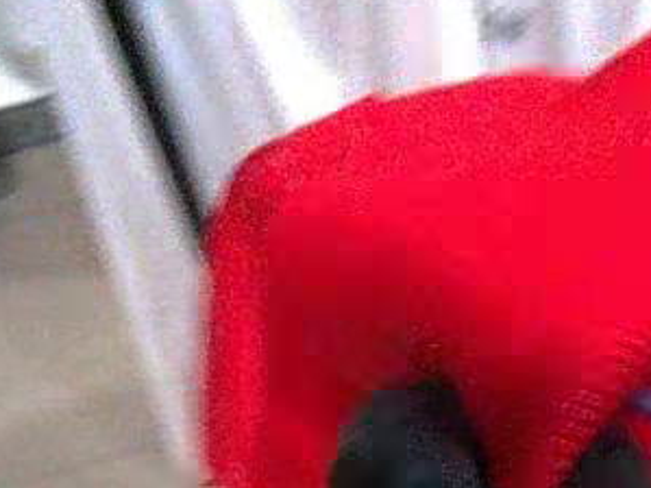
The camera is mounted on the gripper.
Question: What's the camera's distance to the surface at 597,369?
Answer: Its depth is about 6.3 cm.

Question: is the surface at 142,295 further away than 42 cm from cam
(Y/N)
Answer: Y

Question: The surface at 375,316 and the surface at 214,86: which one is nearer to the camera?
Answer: The nearer one is the surface at 375,316.

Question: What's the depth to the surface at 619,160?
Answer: Looks like 8.4 cm.

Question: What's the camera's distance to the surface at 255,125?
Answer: I'd estimate 61.4 cm.

